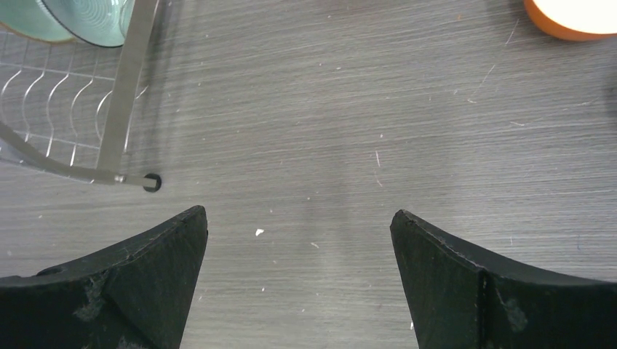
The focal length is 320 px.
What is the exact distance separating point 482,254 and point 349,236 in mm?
245

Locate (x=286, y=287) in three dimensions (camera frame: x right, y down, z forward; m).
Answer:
(-0.020, 0.119, 0.342)

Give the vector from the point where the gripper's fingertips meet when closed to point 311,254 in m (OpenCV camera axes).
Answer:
(0.010, 0.064, 0.191)

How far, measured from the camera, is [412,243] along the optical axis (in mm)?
120

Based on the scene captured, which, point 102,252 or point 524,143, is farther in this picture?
point 524,143

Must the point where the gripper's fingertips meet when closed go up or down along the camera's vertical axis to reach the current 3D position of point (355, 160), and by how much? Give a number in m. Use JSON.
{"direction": "up", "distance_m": 0.038}

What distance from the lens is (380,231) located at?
1.072 ft

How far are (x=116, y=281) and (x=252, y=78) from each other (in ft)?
1.08

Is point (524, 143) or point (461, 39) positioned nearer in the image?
point (524, 143)

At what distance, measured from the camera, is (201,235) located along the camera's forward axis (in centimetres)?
14.1

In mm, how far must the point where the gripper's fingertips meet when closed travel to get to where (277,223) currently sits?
206

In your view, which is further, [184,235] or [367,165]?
[367,165]

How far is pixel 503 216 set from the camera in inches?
11.94

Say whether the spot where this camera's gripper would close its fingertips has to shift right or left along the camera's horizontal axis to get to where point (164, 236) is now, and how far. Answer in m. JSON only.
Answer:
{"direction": "left", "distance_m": 0.044}

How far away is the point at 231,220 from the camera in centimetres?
36.3

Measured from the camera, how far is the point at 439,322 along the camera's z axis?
98 millimetres

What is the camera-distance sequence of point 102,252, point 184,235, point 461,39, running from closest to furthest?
point 102,252 → point 184,235 → point 461,39

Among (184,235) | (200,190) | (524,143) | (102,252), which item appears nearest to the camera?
(102,252)

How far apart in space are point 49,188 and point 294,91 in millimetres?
361

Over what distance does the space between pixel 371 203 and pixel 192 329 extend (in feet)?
0.82

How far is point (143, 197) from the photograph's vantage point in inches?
15.40

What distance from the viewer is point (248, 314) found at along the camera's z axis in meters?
0.35

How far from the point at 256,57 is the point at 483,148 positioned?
0.27 meters

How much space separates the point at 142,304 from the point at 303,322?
0.904ft

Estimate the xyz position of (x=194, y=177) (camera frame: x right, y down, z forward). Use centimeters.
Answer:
(-13.3, -0.2, 37.8)

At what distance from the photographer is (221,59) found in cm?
38.6

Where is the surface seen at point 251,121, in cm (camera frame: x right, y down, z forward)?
(-6.3, -6.7, 37.0)
